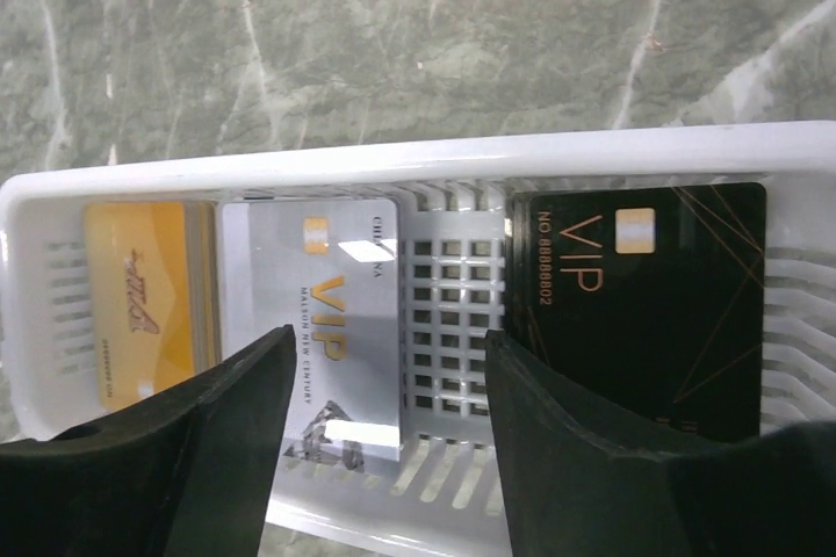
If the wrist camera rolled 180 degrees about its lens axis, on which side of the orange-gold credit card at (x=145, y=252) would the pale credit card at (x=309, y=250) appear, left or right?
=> left
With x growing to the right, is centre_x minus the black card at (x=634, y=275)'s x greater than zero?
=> no
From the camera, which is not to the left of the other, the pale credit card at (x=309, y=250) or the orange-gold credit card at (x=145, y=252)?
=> the pale credit card
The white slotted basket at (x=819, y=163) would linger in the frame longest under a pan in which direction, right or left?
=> right
